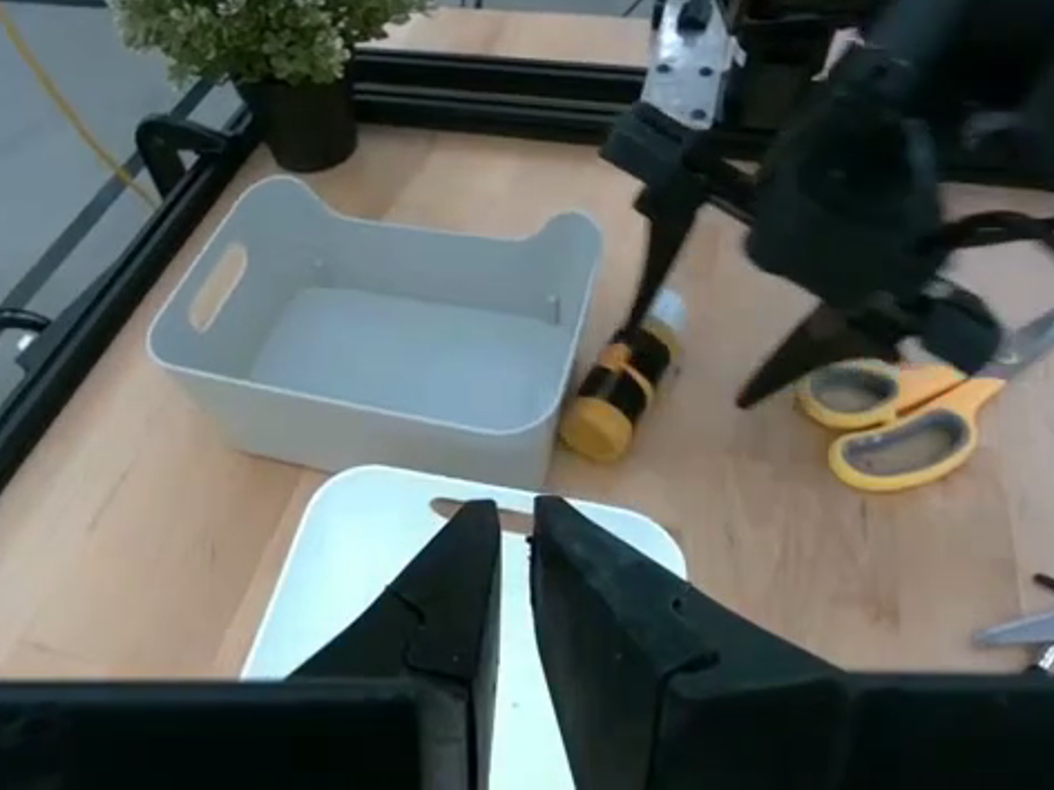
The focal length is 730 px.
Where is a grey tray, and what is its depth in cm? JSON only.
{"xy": [391, 322], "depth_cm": 42.9}
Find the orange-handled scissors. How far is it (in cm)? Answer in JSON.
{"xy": [880, 411], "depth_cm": 35.7}
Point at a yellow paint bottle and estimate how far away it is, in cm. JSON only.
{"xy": [615, 398], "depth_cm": 34.6}
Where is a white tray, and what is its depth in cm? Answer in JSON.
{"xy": [336, 579], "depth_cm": 29.8}
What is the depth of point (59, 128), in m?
2.20
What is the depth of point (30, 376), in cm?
41.4
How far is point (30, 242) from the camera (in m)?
1.87
